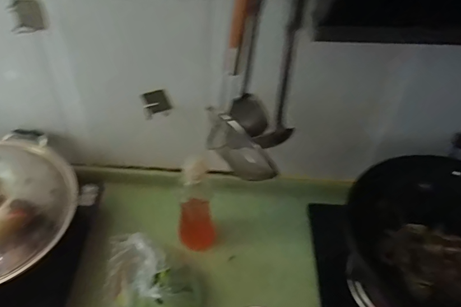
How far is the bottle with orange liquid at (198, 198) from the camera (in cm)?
73.7
